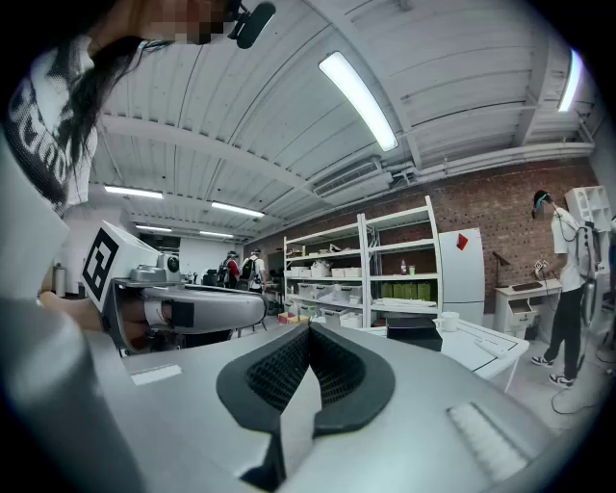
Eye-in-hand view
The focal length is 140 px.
[request] Given 0.3 metres, is the dark block at x=415, y=332 nearer the camera than that? Reply YES or NO.
[reply] NO
[request] I want to know how far the point at x=217, y=253 is from the camera. In m, please.
[reply] 5.60
[request] Please tell me the depth of the point at x=274, y=228 as seen from the camera. In m, please.
[reply] 5.23
[request] i need the depth for the point at x=312, y=271
In m, please.
[reply] 2.98
[request] Which object lies further away from the lens, the point at x=334, y=295 or the point at x=277, y=222?
[reply] point at x=277, y=222
[request] Say the depth of the point at x=386, y=233. In m, please.
[reply] 2.54
